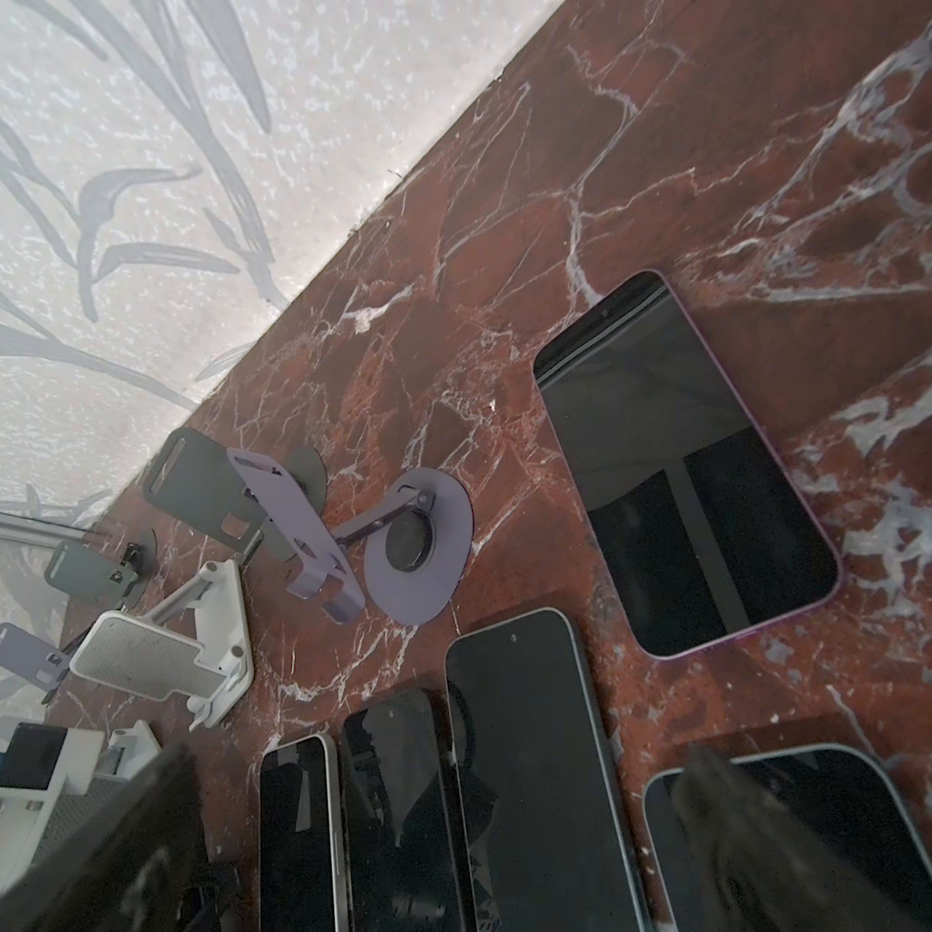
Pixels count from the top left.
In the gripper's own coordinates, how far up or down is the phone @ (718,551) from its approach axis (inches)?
down: 0.8 inches
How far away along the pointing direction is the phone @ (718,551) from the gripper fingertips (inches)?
3.7 inches
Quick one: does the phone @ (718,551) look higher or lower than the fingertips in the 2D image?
higher
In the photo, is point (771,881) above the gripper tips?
no
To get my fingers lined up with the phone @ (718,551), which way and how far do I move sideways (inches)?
right: 4.0 inches
